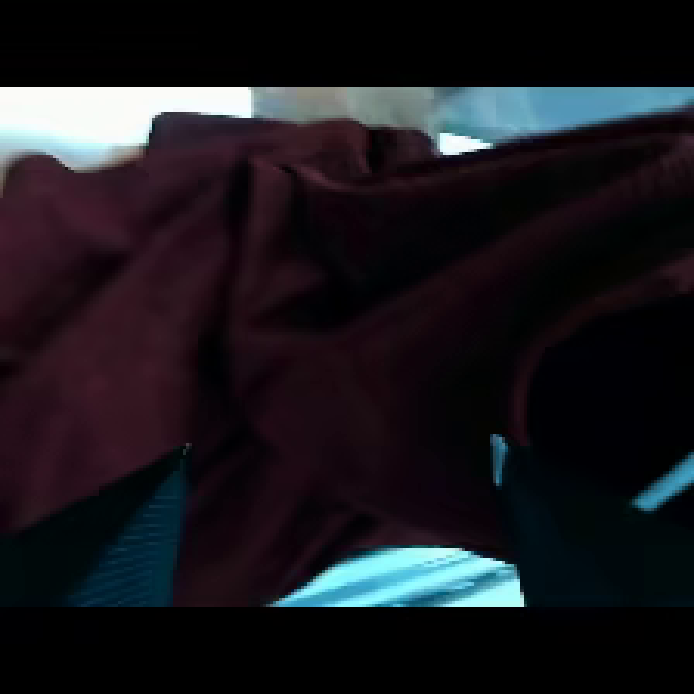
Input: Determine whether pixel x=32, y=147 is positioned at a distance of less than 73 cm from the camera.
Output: Yep.
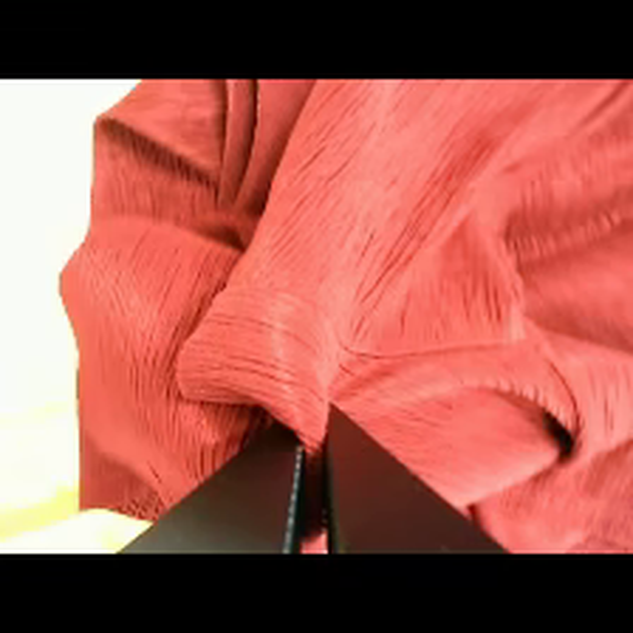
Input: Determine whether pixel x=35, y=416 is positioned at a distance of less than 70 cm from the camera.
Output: Yep.
